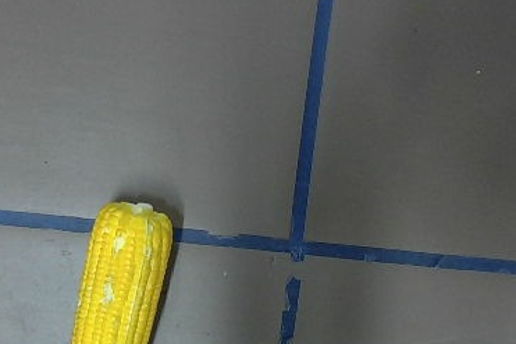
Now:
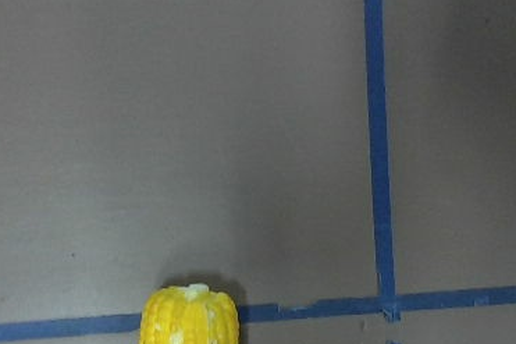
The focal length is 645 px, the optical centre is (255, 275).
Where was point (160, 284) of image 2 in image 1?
[114, 199]
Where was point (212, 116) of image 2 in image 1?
[179, 67]
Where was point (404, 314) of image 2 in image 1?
[307, 257]
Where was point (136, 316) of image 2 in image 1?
[90, 221]
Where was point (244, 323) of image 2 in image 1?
[177, 242]
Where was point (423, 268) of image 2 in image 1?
[328, 223]
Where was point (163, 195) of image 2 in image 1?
[128, 125]
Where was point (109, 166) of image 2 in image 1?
[87, 93]
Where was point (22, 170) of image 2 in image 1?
[14, 83]
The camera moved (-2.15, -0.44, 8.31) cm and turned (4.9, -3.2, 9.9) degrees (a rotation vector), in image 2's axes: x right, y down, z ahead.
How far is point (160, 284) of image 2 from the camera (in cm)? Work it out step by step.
In image 1: (114, 199)
Lens distortion: small
Corrected for the turn = (114, 199) rotated by (-4.9, 3.2, -9.9) degrees = (146, 277)
Disparity in x = 146 - 160 = -14 px
Pixels from centre = 146 - 255 = -109 px
Depth = (focal length × move right - pixels from centre × move ahead) / disparity = (645 × (-2.15) - (-109) × 8.31) / (-14) = (-1386.75 - (-905.79)) / (-14) = -480.96 / (-14) = 34.4 cm
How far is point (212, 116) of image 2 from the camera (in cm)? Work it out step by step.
In image 1: (179, 67)
Lens distortion: small
Corrected for the turn = (179, 67) rotated by (-4.9, 3.2, -9.9) degrees = (188, 140)
Disparity in x = 188 - 212 = -24 px
Pixels from centre = 188 - 255 = -67 px
Depth = (focal length × move right - pixels from centre × move ahead) / disparity = (645 × (-2.15) - (-67) × 8.31) / (-24) = (-1386.75 - (-556.77)) / (-24) = -829.98 / (-24) = 34.6 cm
